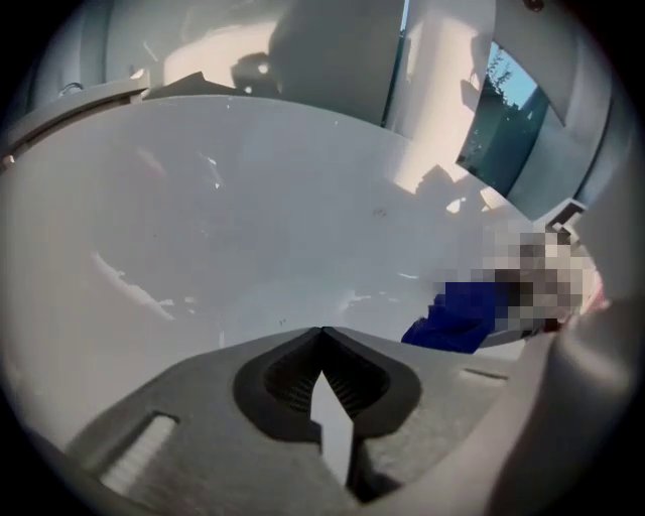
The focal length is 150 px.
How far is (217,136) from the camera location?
0.830 ft

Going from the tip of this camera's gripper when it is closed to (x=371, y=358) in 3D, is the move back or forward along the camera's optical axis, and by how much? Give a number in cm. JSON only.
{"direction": "back", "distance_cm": 4.9}

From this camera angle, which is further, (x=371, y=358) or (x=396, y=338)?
(x=396, y=338)

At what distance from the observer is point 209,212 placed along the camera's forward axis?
0.299 m

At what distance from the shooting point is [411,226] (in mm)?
430

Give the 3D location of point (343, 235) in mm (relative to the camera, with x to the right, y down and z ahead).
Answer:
(55, -60, 451)

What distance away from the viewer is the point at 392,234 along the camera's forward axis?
448mm

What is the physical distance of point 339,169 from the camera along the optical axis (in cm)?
35.8

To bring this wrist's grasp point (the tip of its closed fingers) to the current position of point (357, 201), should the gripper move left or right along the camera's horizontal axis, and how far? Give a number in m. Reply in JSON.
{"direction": "right", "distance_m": 0.082}

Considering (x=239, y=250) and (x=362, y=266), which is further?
(x=362, y=266)

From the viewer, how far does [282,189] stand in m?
0.358

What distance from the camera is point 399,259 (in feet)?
1.608

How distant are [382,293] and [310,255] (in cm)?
26.7

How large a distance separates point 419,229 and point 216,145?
0.602m

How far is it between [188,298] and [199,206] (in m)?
0.214

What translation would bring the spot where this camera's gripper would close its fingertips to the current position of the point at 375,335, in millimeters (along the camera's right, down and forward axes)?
(134, 171, 276)

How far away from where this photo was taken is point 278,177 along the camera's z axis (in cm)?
33.8

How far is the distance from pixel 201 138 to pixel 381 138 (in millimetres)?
435

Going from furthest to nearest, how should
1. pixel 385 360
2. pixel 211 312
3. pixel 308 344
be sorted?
pixel 211 312
pixel 308 344
pixel 385 360

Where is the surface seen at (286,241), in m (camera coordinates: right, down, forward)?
(-0.108, -0.040, 0.424)

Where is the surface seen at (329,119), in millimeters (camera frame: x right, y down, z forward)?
(10, -328, 295)

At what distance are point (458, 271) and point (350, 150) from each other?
1.807 feet

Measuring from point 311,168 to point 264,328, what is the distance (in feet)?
1.379

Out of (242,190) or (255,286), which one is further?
(255,286)

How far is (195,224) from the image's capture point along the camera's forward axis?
279 mm

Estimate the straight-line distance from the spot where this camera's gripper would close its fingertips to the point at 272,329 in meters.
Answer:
0.318

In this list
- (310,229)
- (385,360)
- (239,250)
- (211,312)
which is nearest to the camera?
(385,360)
